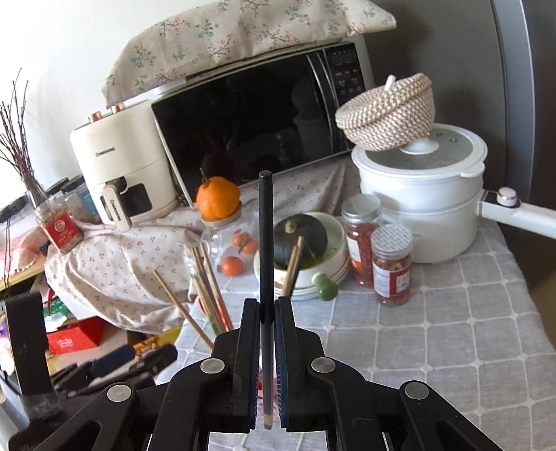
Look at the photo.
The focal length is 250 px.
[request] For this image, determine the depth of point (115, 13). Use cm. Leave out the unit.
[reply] 62.2
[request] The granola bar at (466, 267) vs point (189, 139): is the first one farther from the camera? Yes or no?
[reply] granola bar not visible
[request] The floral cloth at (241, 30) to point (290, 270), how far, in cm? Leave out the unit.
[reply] 45.9
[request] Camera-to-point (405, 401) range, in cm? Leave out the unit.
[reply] 6.2
